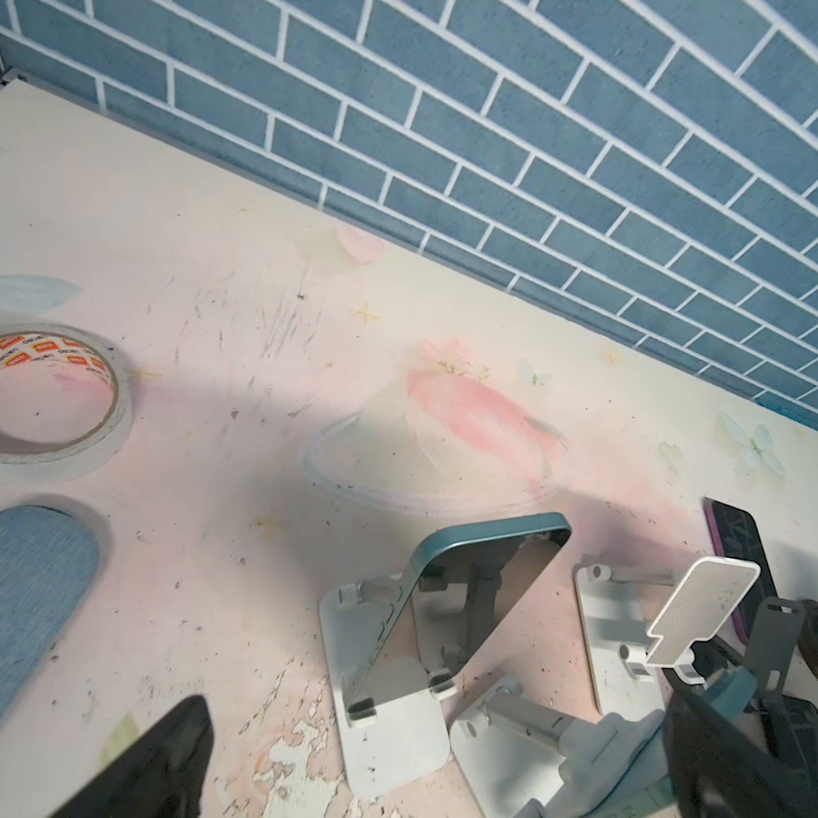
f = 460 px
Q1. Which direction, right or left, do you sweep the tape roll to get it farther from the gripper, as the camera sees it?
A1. left

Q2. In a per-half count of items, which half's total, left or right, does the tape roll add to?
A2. left

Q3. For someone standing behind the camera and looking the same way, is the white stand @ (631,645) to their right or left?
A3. right

